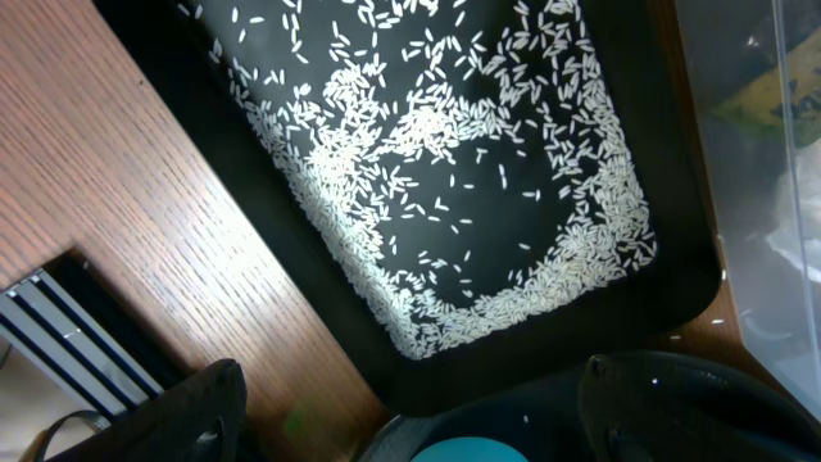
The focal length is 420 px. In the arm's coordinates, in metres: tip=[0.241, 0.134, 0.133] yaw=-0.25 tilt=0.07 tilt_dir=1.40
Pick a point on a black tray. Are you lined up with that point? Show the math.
Black tray: at (654, 300)
Spot straight below the gripper: (415, 198)
Error right in the image: about 0.131 m
Error up in the image: about -0.051 m
Image right, in the arm's axes = (cos(yaw), sin(yaw)) = (cos(-0.25), sin(-0.25)) = (0.969, -0.247)
Image up, in the arm's axes = (-sin(yaw), cos(yaw)) = (0.247, 0.969)
Move = error right * image right + error up * image up = 0.131 * (0.969, -0.247) + (-0.051) * (0.247, 0.969) = (0.114, -0.082) m
Target = tip + move = (0.241, 0.134) + (0.114, -0.082) = (0.355, 0.052) m
Distance to move = sqrt(0.114^2 + (-0.082)^2) = 0.140 m
Lined up (within 0.02 m)? 0.140 >= 0.02, so no
